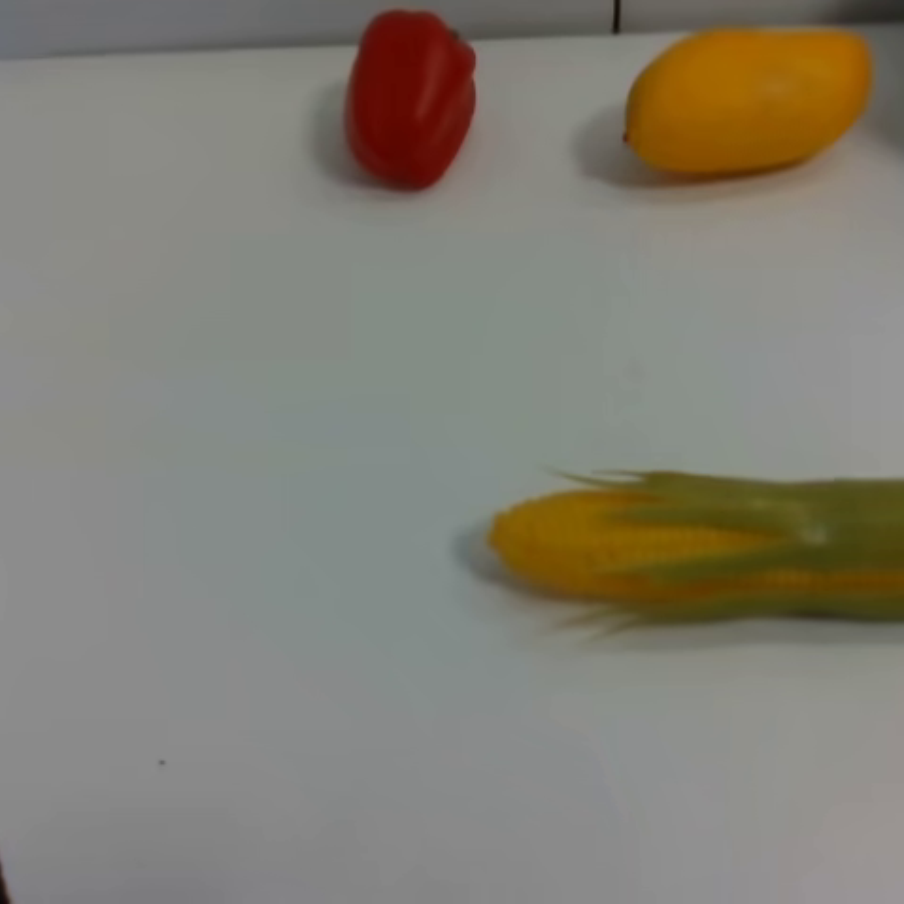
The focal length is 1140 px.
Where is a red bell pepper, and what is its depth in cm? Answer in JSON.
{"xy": [410, 95], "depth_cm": 45.9}
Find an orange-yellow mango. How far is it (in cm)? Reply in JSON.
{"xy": [748, 99], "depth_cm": 44.2}
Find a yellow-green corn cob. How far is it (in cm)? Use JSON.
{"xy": [774, 544], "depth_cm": 32.3}
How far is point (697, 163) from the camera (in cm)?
46.1
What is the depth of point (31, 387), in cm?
41.7
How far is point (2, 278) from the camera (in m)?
0.456
